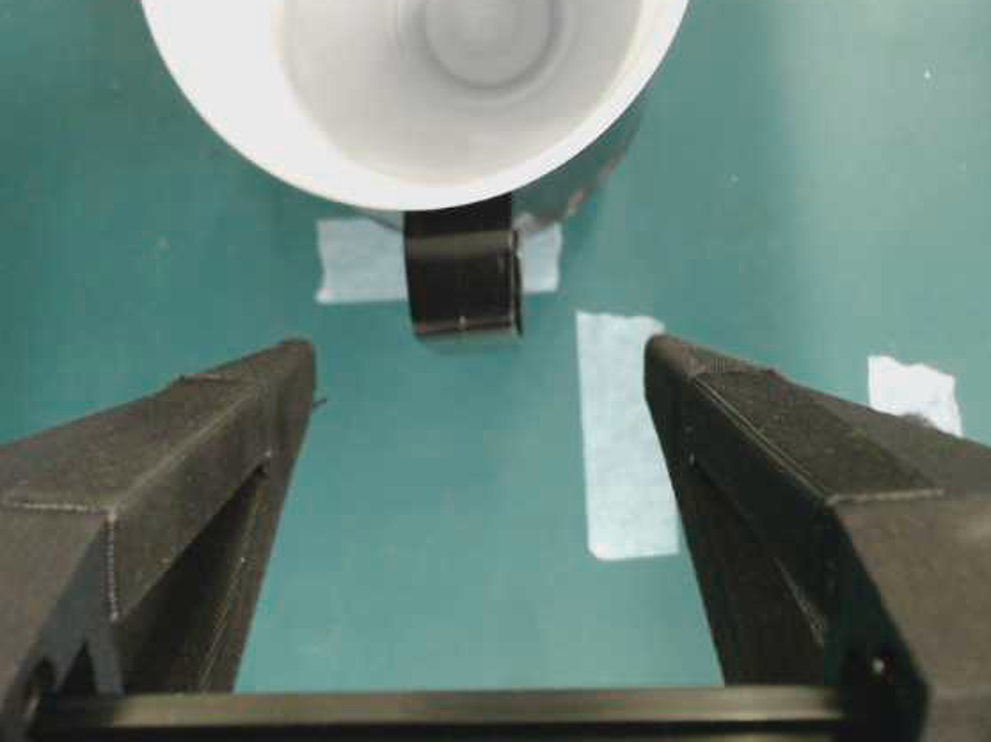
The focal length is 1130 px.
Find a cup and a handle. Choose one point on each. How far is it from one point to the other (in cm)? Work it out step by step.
Cup: at (423, 32), depth ≈ 22.6 cm
Handle: at (464, 272), depth ≈ 17.7 cm
Gap across the image ≈ 5.1 cm
Depth gap = 22.6 − 17.7 = 4.9 cm
Distance = √(gap across the image² + depth gap²) = √(5.1² + 4.9²) = 7.1 cm
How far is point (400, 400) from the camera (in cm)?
23.3
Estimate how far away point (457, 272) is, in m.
0.177
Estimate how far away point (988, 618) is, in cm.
7.0
